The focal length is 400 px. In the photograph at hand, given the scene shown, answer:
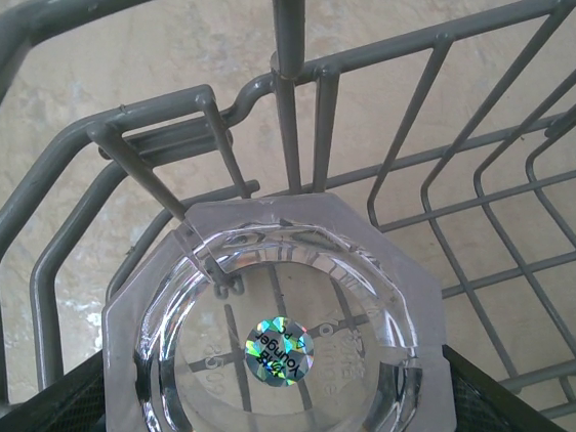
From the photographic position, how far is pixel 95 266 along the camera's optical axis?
244 millimetres

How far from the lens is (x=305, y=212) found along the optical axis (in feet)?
0.288

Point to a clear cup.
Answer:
[278,341]

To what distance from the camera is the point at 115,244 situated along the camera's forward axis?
248mm

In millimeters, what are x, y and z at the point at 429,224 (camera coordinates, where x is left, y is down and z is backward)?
(-84, 5, -241)

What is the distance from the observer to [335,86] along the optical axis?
0.322 feet

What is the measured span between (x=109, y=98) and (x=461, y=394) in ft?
0.932

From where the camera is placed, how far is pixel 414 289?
78 mm

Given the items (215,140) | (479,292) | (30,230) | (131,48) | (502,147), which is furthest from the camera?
(131,48)

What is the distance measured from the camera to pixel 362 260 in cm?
8.2

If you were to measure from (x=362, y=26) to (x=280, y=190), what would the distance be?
0.455ft

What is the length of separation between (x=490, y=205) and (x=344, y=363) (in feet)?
0.676

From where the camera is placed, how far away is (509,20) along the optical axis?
97 mm

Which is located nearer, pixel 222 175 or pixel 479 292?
pixel 479 292

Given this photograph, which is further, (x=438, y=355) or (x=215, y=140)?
(x=215, y=140)

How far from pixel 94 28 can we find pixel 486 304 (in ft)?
1.075

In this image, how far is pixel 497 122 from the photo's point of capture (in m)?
0.266

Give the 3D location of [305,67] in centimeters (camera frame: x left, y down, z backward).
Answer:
(-0.4, -3.4, -9.4)
